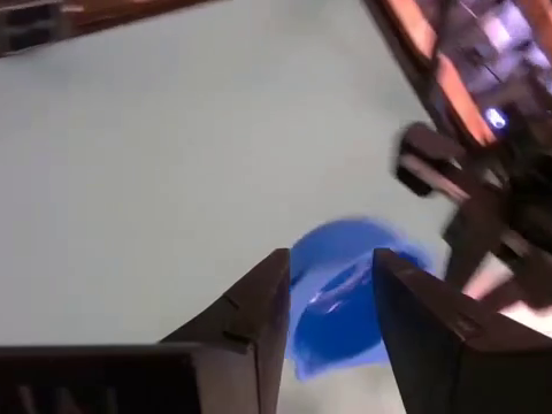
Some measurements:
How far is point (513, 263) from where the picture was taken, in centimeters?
18.7cm
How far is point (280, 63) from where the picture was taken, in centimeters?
42.9cm
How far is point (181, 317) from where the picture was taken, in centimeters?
29.6cm
